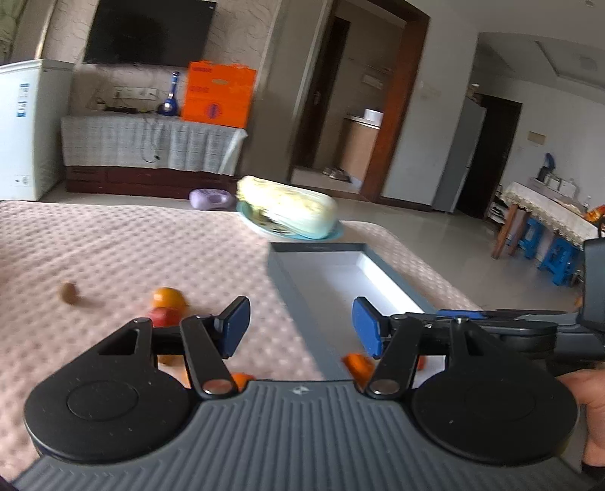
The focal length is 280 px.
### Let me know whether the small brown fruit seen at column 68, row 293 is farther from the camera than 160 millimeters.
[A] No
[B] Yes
[B] Yes

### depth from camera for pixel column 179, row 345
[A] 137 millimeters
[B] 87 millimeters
[B] 87 millimeters

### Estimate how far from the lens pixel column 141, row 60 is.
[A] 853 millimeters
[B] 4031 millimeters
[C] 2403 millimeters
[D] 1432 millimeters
[D] 1432 millimeters

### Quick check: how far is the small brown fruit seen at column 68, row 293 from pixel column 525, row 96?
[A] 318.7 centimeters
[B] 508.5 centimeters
[B] 508.5 centimeters

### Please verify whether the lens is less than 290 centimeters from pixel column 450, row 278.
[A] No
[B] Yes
[B] Yes

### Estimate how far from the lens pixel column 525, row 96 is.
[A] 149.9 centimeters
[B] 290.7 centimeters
[B] 290.7 centimeters

